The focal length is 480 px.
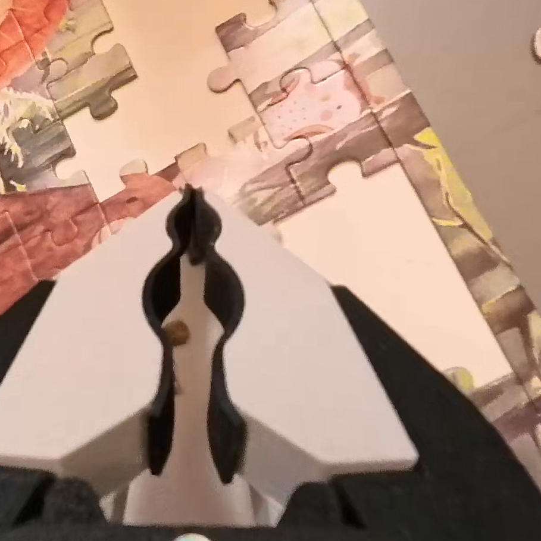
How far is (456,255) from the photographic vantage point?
153 millimetres

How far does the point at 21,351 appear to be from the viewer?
7.5cm

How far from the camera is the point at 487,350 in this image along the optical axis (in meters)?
0.15

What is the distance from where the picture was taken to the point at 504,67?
15.3cm

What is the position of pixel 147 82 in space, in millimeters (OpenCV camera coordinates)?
(-43, -66, 158)

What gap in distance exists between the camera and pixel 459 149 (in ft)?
0.50

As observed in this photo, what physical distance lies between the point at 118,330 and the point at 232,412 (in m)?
0.03

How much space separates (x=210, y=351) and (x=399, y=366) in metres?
0.08

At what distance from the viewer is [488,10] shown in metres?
0.15

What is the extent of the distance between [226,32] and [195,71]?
0.65 inches

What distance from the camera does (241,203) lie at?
0.15m

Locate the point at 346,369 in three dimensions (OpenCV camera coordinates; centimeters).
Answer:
(1.1, 1.6, 8.1)

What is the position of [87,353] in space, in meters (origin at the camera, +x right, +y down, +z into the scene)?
(-0.031, 0.014, 0.076)

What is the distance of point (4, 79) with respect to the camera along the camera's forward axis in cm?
15.9

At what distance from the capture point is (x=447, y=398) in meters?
0.08
